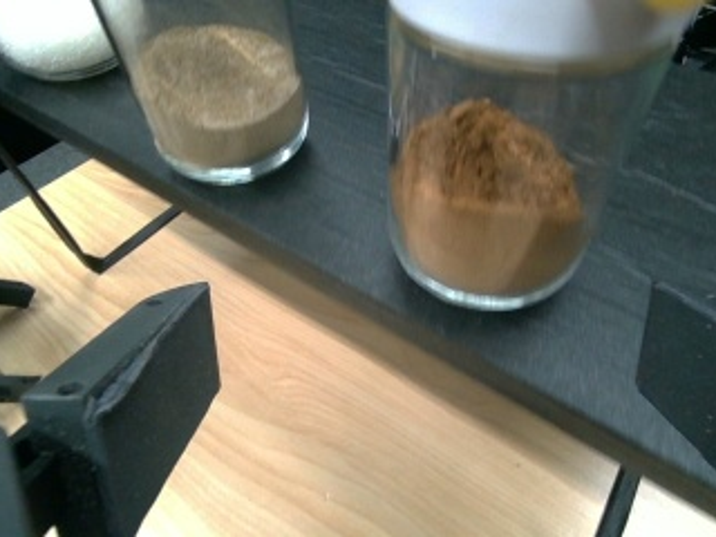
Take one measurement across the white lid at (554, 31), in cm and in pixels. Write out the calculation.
Real size ≈ 4.9 cm
Edges: (426, 31), (681, 31)
Size in pixels = 681 - 426 = 255 px
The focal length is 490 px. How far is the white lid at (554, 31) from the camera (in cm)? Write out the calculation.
Depth = focal length * real size / size in pixels = 490 * 4.9 / 255 = 9.4 cm
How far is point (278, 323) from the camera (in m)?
0.400
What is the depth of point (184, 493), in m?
0.318
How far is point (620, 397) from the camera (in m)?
0.131
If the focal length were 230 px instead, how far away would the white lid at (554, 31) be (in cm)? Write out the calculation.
Depth = focal length * real size / size in pixels = 230 * 4.9 / 255 = 4.4 cm
